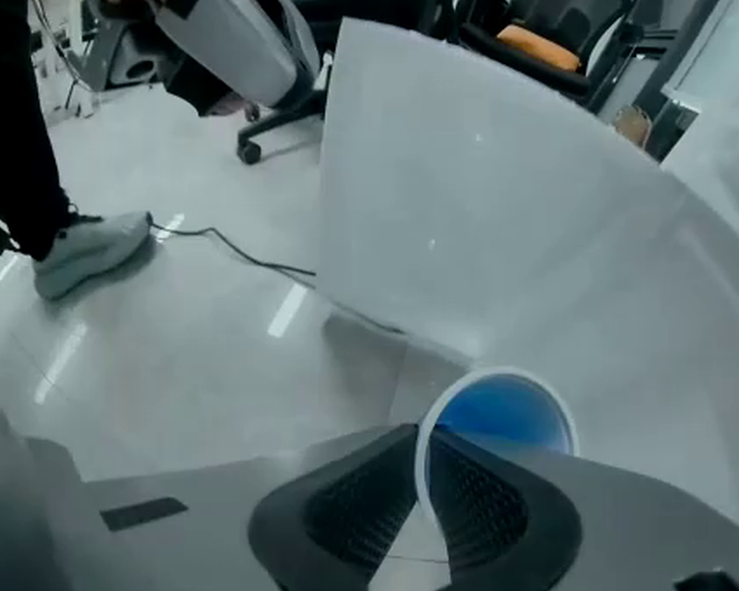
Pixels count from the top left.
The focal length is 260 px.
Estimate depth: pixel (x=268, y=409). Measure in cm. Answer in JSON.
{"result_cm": 36.4}
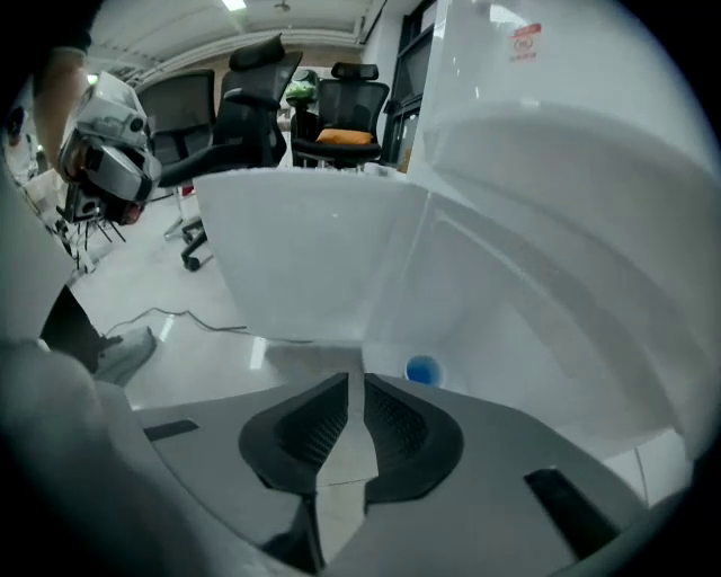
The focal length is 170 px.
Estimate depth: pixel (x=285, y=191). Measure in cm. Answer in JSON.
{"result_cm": 19.4}
